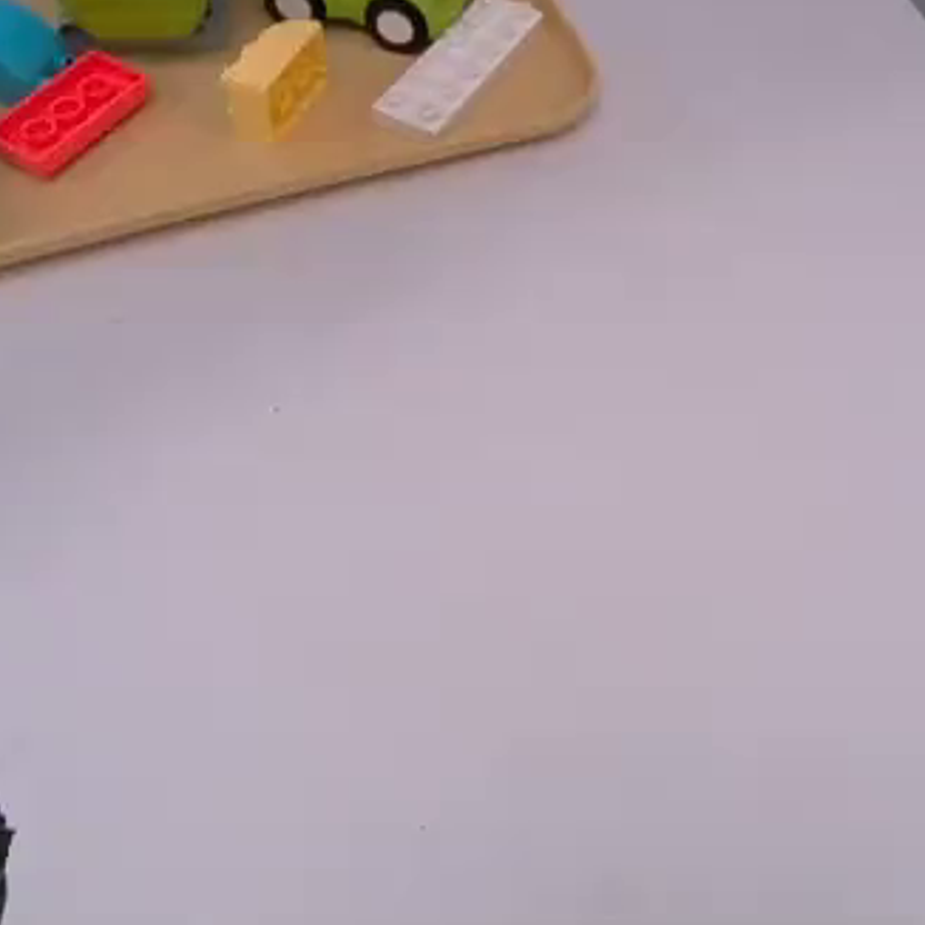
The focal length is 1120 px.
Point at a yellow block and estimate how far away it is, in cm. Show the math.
Position in the image: (276, 75)
Edge pixels: (234, 126), (320, 28)
Span in pixels = √((320 − 234)² + (126 − 28)²) = 130 px
True span ≈ 5.5 cm
Distance = focal length × true span ÷ span in pixels = 1120 × 5.5 ÷ 130 = 47.4 cm
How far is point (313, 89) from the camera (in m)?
0.479
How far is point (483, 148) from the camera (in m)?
0.473
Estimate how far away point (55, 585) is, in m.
0.355
